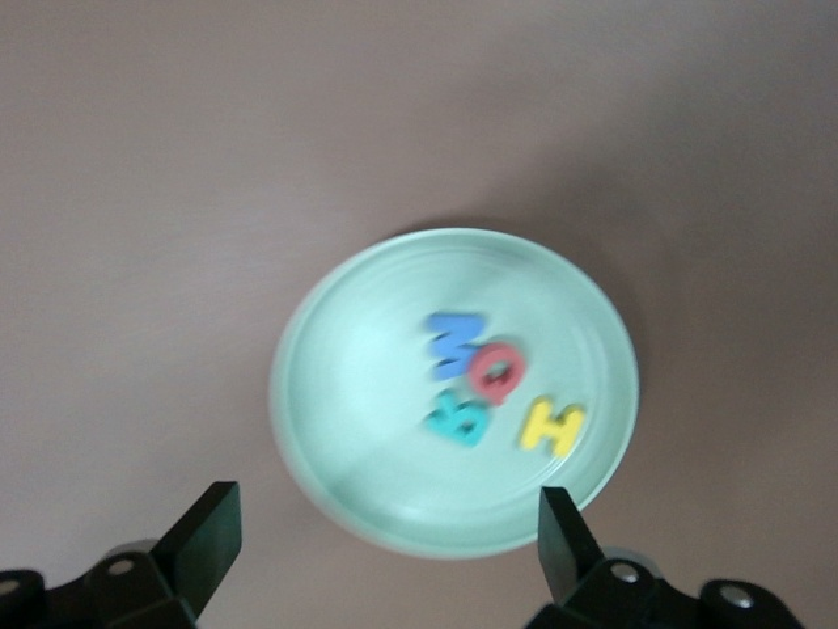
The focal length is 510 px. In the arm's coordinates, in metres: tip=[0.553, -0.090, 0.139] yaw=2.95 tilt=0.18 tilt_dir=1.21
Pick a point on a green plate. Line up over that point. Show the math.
Green plate: at (432, 475)
Where the gripper would land: (412, 364)
Offset right in the picture ≈ 0.010 m
Offset up in the picture ≈ -0.073 m
Picture right, in the arm's axes = (cos(yaw), sin(yaw)) = (cos(2.95), sin(2.95)) = (-0.982, 0.190)
Picture up, in the arm's axes = (-sin(yaw), cos(yaw)) = (-0.190, -0.982)
Move = offset right × picture right + offset up × picture up = 0.010 × (-0.982, 0.190) + (-0.073) × (-0.190, -0.982) = (0.004, 0.074) m
Target = tip + move = (0.553, -0.090) + (0.004, 0.074) = (0.557, -0.016) m
Distance to move = √(0.004² + 0.074²) = 0.074 m
Lined up before moving (within 0.02 m)? 0.074 ≥ 0.02, so no
